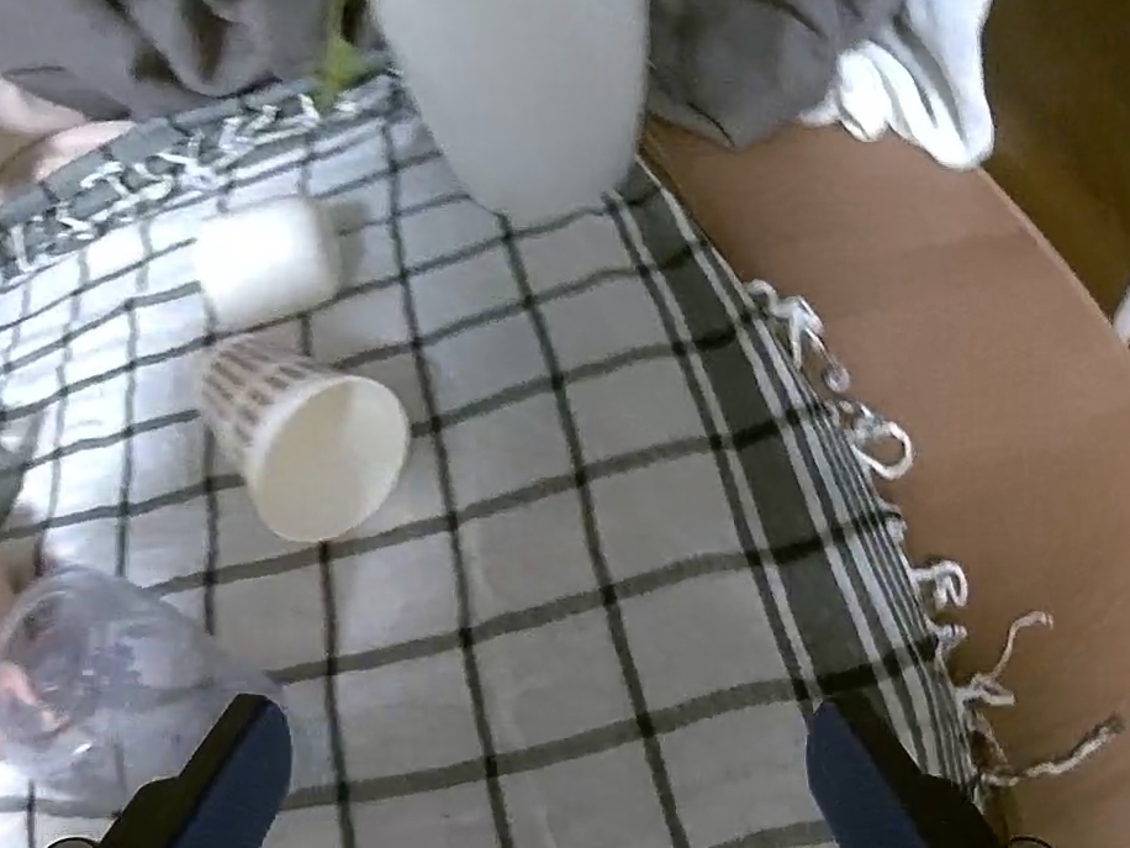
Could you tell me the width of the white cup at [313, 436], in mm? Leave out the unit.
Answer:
66
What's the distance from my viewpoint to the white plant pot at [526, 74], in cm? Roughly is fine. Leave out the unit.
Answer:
32
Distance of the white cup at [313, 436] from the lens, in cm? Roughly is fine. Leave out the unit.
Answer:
30
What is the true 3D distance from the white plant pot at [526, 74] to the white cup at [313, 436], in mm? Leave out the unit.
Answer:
194
